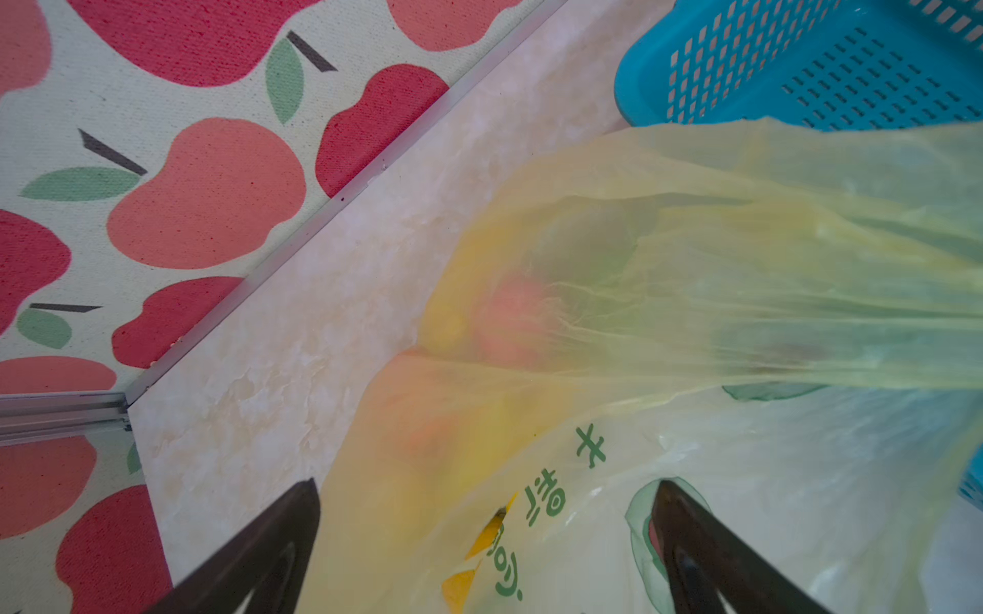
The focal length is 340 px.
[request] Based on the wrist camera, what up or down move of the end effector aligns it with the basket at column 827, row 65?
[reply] Up by 12.1 cm.
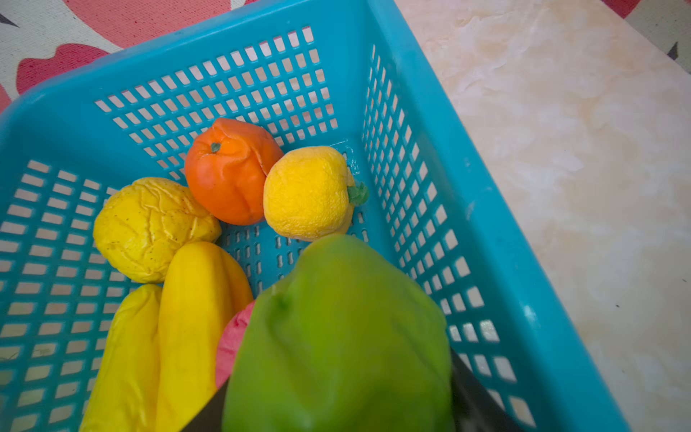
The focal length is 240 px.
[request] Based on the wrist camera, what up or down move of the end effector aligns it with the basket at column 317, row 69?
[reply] Up by 9.1 cm.
